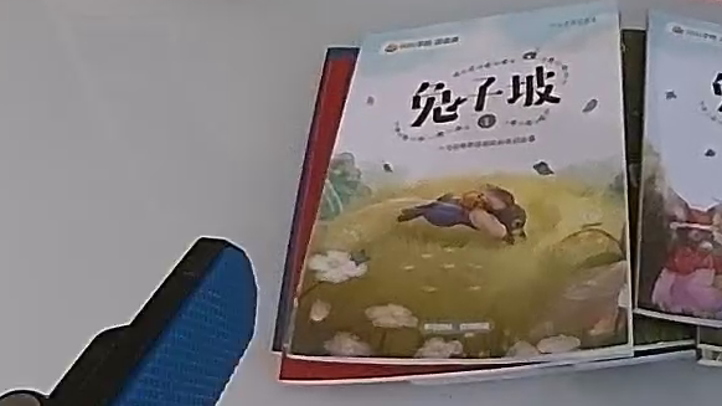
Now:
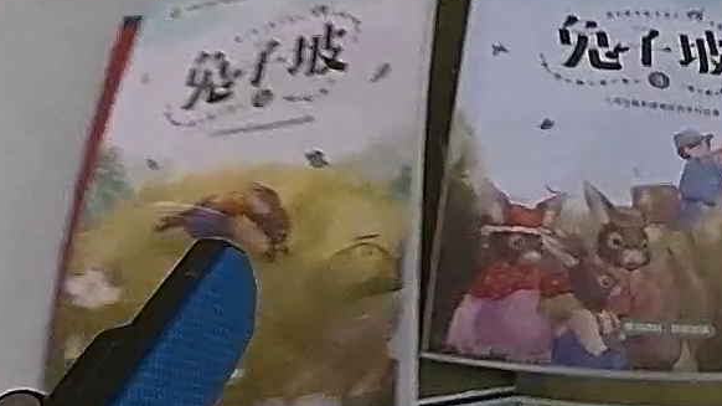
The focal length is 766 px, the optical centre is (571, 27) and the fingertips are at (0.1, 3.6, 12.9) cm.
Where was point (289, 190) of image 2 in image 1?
[521, 191]
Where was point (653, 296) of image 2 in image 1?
out of view
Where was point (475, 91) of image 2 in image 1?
[656, 125]
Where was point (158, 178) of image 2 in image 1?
[394, 179]
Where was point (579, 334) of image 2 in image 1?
out of view
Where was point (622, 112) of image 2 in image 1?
out of view
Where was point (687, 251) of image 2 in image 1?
out of view
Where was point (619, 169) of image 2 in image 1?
out of view
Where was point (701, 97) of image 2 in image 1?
out of view
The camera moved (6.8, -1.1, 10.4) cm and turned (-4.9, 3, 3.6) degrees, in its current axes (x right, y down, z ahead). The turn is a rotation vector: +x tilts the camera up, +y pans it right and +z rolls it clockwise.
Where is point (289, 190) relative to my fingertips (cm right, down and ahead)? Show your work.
Match in image 1: (521, 191)
Lens distortion: too large to triangulate
Depth ≈ 27.9 cm
Right of the camera ≈ -10.9 cm
Down from the camera ≈ 6.4 cm
From the fingertips = (right, down, depth) - fingertips = (-10.9, 6.4, 27.9) - (0.1, 3.6, 12.9) = (-11.0, 2.8, 15.0) cm
If I closed now, would that point be between the fingertips? no
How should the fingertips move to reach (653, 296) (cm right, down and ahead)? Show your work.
Match in image 1: out of view, so can't triangulate
Depth ≈ 26.9 cm
Right of the camera ≈ 3.0 cm
Down from the camera ≈ 9.9 cm
From the fingertips = (right, down, depth) - fingertips = (3.0, 9.9, 26.9) - (0.1, 3.6, 12.9) = (2.9, 6.3, 14.0) cm
If I closed now, would that point be between the fingertips? no
